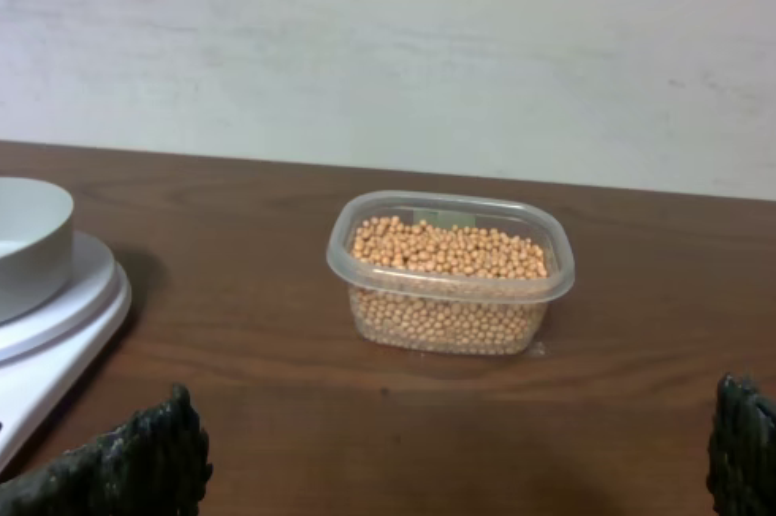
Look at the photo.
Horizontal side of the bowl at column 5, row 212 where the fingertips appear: right
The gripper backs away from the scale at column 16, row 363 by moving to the right.
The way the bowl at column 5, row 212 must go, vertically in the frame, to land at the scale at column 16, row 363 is down.
